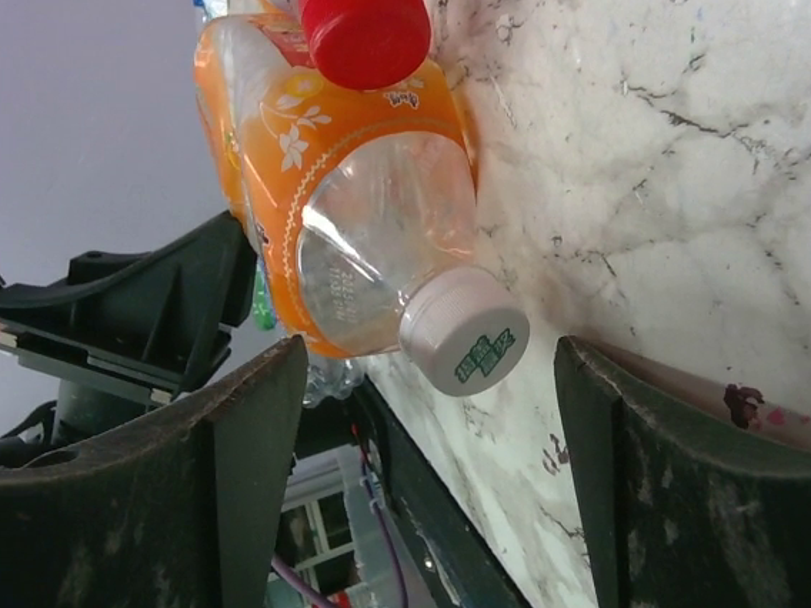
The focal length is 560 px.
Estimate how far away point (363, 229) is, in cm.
15.1
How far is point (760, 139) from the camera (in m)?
0.085
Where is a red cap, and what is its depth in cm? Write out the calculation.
Location: (366, 23)
Edge pixels: (307, 36), (423, 1)
Size in the image = √((423 - 307)² + (36 - 1)²) = 121 px
Real size ≈ 3.0 cm
Depth = focal length × real size / size in the image = 560 × 3.0 / 121 = 13.9 cm
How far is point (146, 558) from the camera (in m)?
0.072
